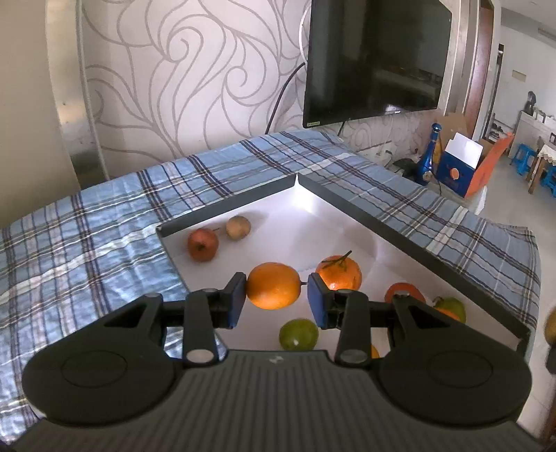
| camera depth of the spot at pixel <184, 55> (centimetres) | 41.1 |
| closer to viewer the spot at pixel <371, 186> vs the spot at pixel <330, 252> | spot at pixel <330, 252> |
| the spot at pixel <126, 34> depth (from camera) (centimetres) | 31.6 |
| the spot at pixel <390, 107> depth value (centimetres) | 79.0 |
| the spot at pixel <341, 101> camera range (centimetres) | 62.7 |
